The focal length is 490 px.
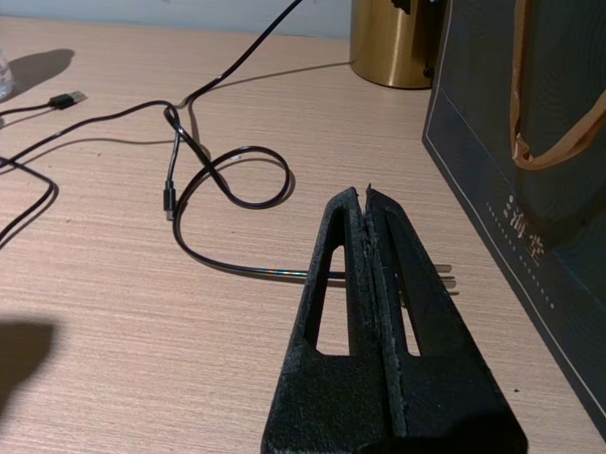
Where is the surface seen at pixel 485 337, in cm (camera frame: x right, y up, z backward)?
(10.9, -6.6, -29.0)

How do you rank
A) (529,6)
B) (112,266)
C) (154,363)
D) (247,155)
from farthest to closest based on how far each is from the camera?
1. (247,155)
2. (112,266)
3. (154,363)
4. (529,6)

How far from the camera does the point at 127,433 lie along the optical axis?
0.815 feet

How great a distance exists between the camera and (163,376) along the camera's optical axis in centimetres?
27.1

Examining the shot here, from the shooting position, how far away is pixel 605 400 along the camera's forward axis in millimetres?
237

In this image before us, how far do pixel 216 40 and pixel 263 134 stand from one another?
0.214 metres

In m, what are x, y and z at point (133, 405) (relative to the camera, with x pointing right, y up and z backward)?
(-0.089, -0.093, -0.259)

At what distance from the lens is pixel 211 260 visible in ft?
1.090

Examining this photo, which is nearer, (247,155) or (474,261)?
(474,261)

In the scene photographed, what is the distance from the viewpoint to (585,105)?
217 mm

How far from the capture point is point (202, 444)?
244mm

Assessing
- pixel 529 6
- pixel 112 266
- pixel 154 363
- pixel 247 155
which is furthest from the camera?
pixel 247 155

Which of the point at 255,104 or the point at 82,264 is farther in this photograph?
the point at 255,104

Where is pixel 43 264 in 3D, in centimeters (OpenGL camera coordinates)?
(-17.2, -2.5, -33.1)

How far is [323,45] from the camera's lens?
0.580 meters

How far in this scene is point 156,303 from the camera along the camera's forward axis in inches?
12.09

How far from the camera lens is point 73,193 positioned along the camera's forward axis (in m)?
0.385

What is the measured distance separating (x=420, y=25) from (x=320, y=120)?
13.0 cm

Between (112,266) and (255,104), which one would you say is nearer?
(112,266)

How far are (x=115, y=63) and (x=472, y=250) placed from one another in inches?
17.12

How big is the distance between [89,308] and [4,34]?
1.552 feet

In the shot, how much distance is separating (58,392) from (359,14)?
1.374ft

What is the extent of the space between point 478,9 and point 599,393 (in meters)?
0.232
